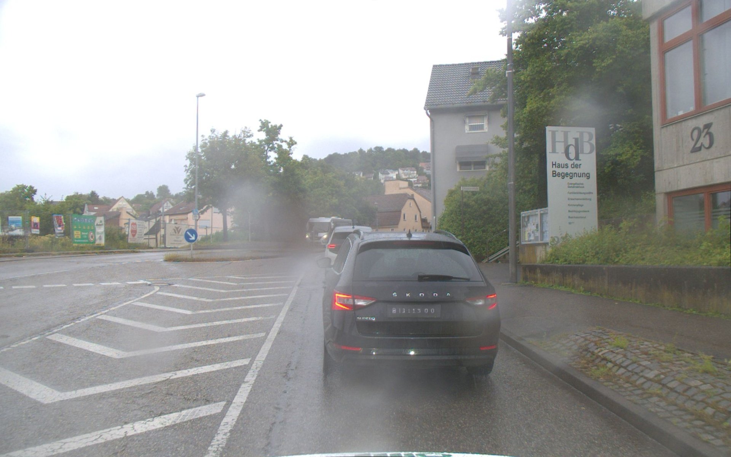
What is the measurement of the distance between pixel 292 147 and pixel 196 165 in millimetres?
12900

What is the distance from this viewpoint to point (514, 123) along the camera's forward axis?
19106 millimetres

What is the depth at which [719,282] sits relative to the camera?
915 centimetres

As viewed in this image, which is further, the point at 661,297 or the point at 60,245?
the point at 60,245

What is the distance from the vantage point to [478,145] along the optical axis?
32.9 meters

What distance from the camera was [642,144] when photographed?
18.3m

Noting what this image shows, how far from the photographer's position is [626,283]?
37.7ft

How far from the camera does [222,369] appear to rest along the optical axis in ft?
21.7

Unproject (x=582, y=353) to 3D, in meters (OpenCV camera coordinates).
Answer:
(2.38, 1.38, 6.94)

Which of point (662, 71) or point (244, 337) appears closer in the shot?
point (244, 337)

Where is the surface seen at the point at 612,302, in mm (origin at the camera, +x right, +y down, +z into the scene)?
(4226, 1305, 10788)

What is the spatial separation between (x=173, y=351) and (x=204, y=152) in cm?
3908

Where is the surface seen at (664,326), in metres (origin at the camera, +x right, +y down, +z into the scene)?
(3.90, 1.29, 8.18)

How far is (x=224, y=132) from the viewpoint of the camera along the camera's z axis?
1732 inches

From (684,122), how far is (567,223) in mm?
3492

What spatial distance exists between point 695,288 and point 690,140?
4.90m

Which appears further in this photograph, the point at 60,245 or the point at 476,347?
the point at 60,245

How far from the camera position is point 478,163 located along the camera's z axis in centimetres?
3324

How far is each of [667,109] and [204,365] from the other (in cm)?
1203

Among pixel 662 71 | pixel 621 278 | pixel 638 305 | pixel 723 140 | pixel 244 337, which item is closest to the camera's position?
pixel 244 337

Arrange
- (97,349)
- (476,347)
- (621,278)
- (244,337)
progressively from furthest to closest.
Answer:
(621,278), (244,337), (97,349), (476,347)

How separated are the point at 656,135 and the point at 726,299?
6349 millimetres

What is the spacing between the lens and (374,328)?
17.2ft
